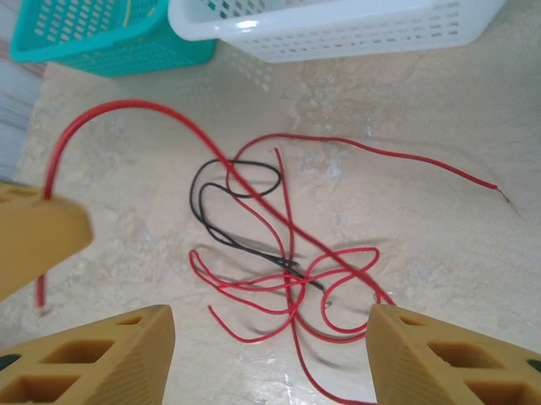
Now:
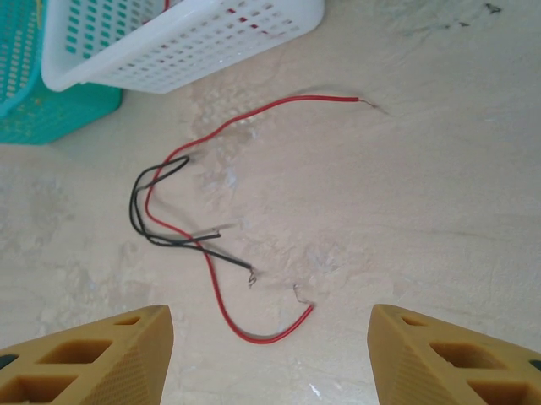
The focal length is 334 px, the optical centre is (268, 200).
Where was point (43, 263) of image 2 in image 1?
[90, 200]
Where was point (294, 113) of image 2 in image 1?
[421, 124]
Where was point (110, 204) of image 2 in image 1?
[182, 160]
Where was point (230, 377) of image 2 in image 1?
[298, 361]
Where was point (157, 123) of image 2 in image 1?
[254, 91]
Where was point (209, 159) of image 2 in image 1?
[311, 144]
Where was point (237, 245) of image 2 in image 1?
[330, 239]
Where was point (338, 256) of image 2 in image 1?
[443, 276]
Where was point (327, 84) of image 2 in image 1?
[466, 105]
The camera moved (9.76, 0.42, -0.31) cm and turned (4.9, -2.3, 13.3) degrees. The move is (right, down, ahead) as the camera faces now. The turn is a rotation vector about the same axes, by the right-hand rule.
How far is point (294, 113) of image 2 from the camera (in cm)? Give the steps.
Match in image 1: (421, 124)
Lens distortion: small
Corrected for the turn = (421, 124) rotated by (-4.9, 2.3, -13.3) degrees = (416, 118)
Parallax in x = 416 - 294 = 122 px
Pixels from centre = 416 - 268 = 148 px
Depth = (focal length · move right - pixels from centre · move ahead) / parallax = (334 · 9.76 - 148 · (-0.31)) / 122 = (3259.84 - (-45.88)) / 122 = 3305.72 / 122 = 27.1 cm
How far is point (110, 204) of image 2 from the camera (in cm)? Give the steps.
Match in image 1: (182, 160)
Lens distortion: small
Corrected for the turn = (182, 160) rotated by (-4.9, 2.3, -13.3) degrees = (193, 208)
Parallax in x = 193 - 110 = 83 px
Pixels from centre = 193 - 268 = -75 px
Depth = (focal length · move right - pixels from centre · move ahead) / parallax = (334 · 9.76 - (-75) · (-0.31)) / 83 = (3259.84 - 23.25) / 83 = 3236.59 / 83 = 39.0 cm
